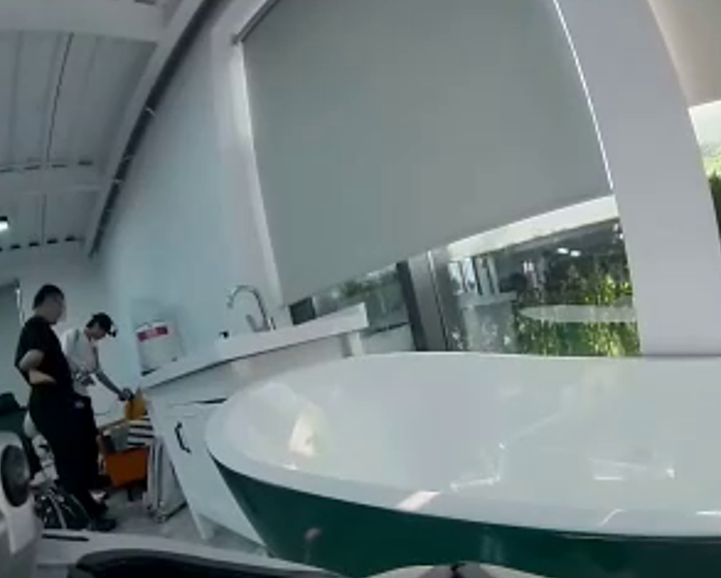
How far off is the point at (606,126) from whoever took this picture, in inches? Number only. 28.6
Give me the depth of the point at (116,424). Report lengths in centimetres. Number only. 265.5
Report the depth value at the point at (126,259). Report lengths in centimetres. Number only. 333.1
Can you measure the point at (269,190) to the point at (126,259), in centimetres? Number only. 217.6
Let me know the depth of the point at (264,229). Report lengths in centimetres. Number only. 195.8
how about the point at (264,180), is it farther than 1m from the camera yep
